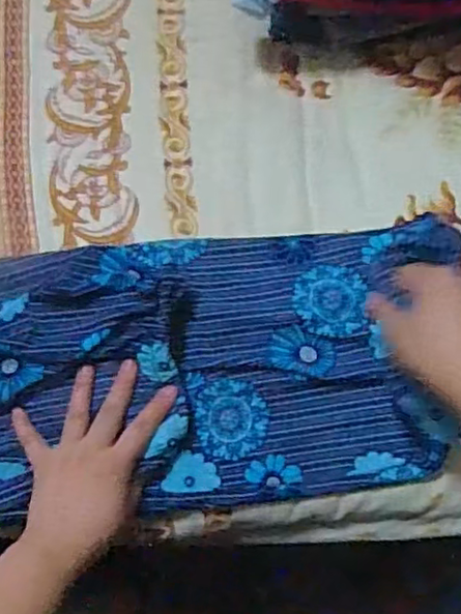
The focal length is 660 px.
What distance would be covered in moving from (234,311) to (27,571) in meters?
0.249

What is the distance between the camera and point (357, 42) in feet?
2.004

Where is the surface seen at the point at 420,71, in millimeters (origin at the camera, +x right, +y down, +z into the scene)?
(160, -198, 603)

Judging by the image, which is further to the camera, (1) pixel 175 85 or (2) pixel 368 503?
(1) pixel 175 85

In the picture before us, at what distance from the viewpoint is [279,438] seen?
52.2 cm

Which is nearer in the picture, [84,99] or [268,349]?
[268,349]

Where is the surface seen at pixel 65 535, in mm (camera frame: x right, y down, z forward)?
(-120, 167, 455)

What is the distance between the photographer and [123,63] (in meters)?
0.603

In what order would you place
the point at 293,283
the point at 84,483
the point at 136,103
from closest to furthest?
1. the point at 84,483
2. the point at 293,283
3. the point at 136,103

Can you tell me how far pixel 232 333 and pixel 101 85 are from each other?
0.256 m

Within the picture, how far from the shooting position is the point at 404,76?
60.5 centimetres

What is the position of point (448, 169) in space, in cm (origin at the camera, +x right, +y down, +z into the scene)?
(17.9, -11.1, 57.6)

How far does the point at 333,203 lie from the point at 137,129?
18.1cm

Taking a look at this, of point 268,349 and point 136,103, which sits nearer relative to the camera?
point 268,349

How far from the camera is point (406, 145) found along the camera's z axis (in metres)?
0.584

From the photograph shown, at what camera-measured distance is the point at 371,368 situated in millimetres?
519

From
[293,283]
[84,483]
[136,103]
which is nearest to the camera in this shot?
[84,483]

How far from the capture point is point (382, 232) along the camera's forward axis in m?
0.543

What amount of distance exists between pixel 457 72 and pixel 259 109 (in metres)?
0.170

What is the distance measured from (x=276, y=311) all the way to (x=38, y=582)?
27.1cm

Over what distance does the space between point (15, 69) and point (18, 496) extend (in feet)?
1.239

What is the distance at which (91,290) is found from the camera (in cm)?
51.2

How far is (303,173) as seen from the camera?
0.584 metres
